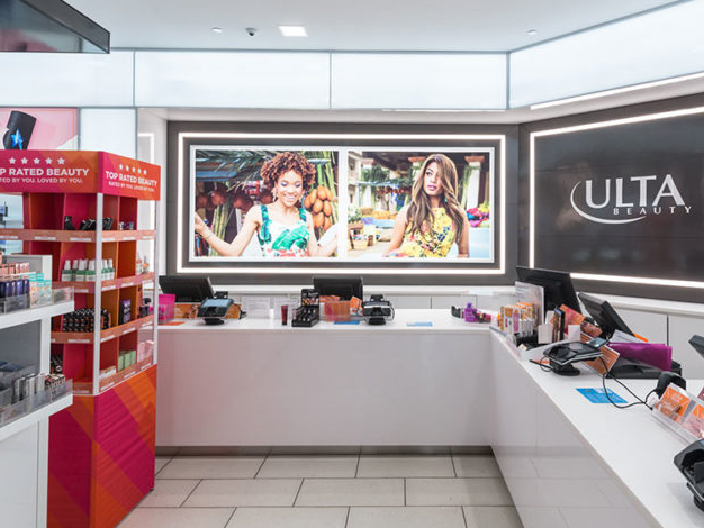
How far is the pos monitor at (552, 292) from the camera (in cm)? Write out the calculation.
Endpoints: (516, 268), (581, 313)
True size ≈ 48.8 cm
Apparent size = √((581 - 516)² + (313 - 268)²) = 79 px
Focal length ≈ 500 px
Distance from the camera = focal length · true size / apparent size = 500 · 48.8 / 79 = 308.9 cm
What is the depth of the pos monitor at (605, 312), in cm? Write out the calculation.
Endpoints: (578, 293), (638, 336)
True size ≈ 43.3 cm
Apparent size = √((638 - 578)² + (336 - 293)²) = 74 px
Distance from the camera = focal length · true size / apparent size = 500 · 43.3 / 74 = 292.6 cm
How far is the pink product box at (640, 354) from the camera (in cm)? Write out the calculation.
Endpoints: (607, 346), (672, 353)
True size ≈ 32.9 cm
Apparent size = √((672 - 607)² + (353 - 346)²) = 65 px
Distance from the camera = focal length · true size / apparent size = 500 · 32.9 / 65 = 253.1 cm
